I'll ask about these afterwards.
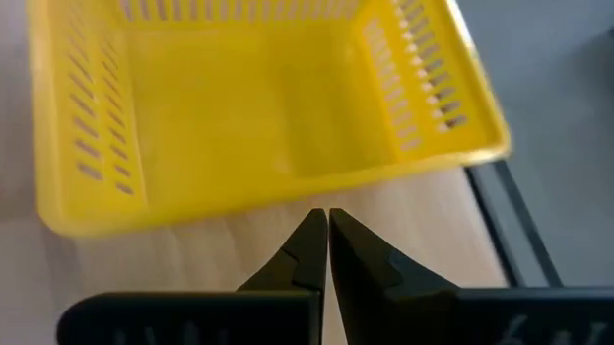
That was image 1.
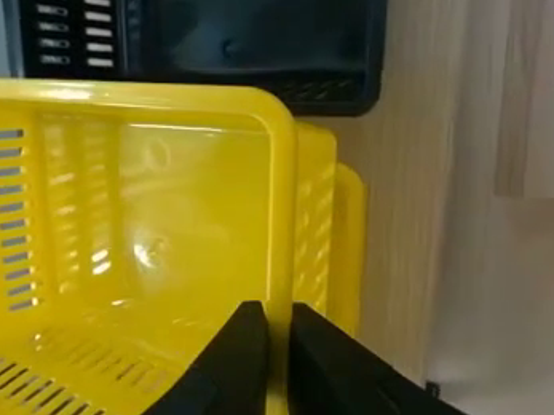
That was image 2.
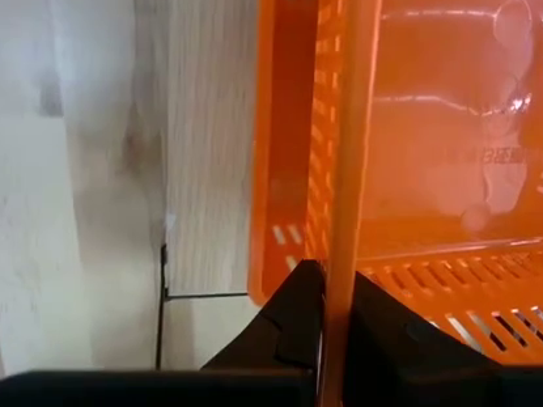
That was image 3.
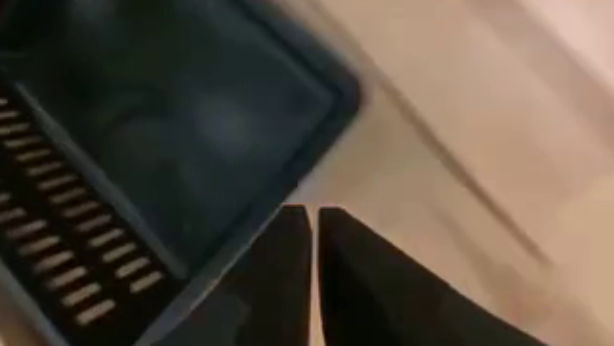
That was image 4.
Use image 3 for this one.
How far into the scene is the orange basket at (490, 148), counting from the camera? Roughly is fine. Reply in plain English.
Maybe 7 inches.

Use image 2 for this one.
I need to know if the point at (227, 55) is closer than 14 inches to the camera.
yes

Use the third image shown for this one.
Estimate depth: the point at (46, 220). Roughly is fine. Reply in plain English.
About 8 inches.

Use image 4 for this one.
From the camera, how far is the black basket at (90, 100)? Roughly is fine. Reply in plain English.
Maybe 9 inches.

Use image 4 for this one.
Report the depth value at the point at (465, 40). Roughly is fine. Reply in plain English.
7 inches, roughly.

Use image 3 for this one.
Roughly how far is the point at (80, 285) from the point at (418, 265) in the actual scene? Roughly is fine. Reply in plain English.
It comes to 7 inches.

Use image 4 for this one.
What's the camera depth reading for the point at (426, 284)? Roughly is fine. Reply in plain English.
It's 3 inches away.

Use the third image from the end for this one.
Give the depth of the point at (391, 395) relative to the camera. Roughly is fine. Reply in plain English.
Depth: 3 inches.

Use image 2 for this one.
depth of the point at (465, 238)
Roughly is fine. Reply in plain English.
Maybe 10 inches.

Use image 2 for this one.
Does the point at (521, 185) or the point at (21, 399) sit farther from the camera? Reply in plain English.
The point at (521, 185) is further.

